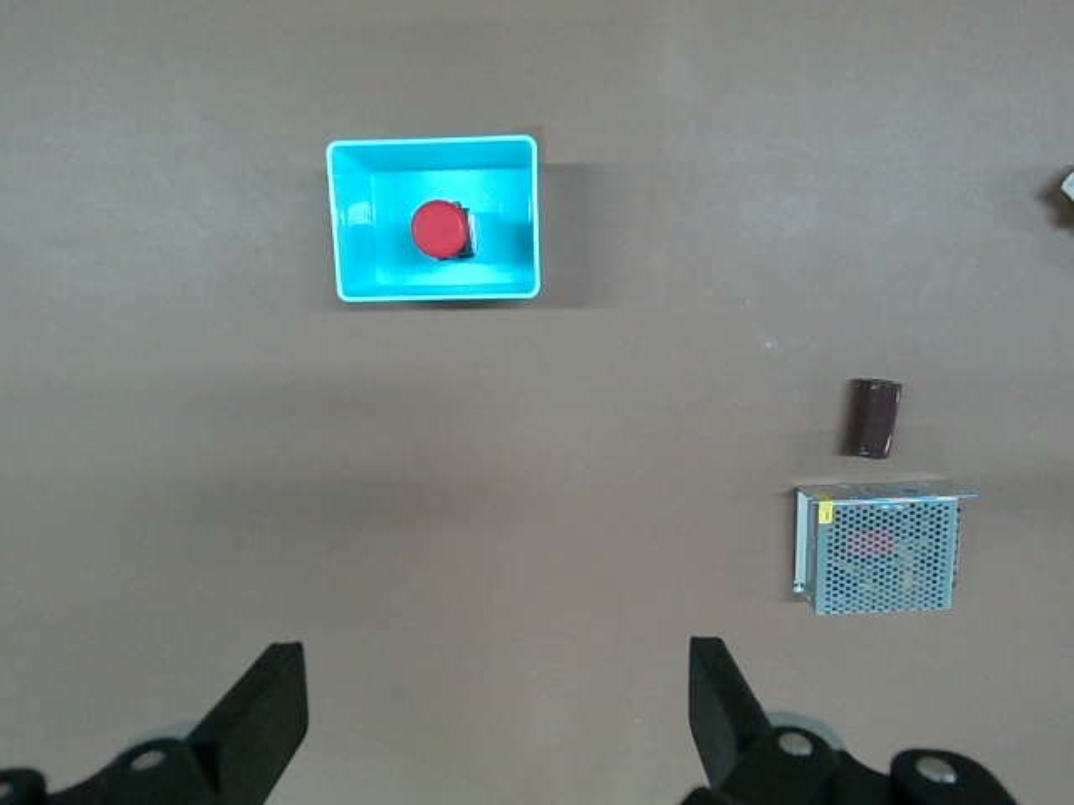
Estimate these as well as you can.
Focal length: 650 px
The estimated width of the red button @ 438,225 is 4 centimeters.
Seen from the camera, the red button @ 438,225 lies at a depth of 44 centimeters.
